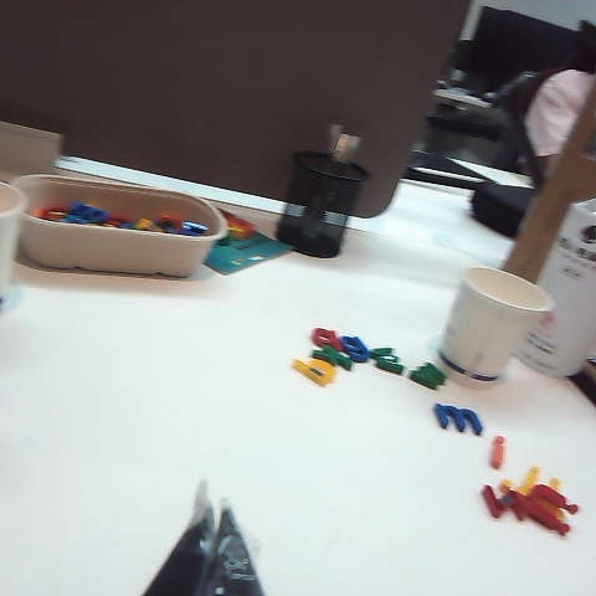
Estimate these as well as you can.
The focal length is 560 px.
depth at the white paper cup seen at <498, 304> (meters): 0.434
